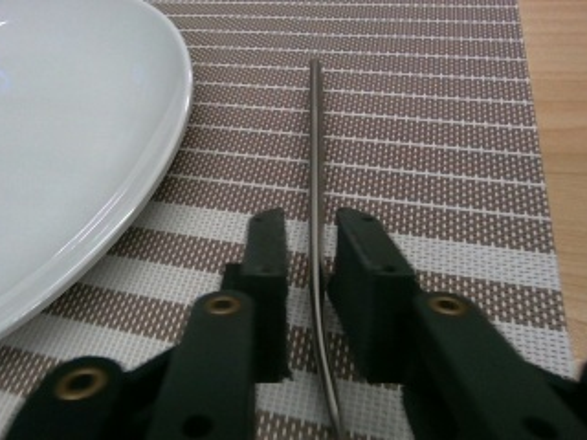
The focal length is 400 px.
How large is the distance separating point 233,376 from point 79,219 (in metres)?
0.10

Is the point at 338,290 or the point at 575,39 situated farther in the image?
the point at 575,39

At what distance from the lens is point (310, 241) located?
4.03 inches

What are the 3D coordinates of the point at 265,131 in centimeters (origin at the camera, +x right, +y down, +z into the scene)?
(-1.1, -3.4, 15.1)

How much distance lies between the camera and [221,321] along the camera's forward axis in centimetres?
6.4

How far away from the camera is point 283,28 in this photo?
187 mm

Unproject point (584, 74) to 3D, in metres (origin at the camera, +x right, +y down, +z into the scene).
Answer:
(0.109, -0.055, 0.153)

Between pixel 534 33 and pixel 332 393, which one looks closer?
pixel 332 393

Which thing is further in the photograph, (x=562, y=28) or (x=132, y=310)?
(x=562, y=28)

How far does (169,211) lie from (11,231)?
55 mm

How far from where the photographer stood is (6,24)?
0.19 metres

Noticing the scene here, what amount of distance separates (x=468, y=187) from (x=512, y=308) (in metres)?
0.04

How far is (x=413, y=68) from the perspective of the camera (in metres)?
0.16

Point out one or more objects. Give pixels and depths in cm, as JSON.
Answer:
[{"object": "plate", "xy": [26, 138], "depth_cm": 15.7}, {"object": "mat", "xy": [439, 118], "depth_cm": 14.7}]

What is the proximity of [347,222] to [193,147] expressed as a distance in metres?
0.08

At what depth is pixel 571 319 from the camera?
10.5 centimetres

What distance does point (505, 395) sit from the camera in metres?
0.05

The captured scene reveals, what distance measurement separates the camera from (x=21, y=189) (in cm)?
14.2
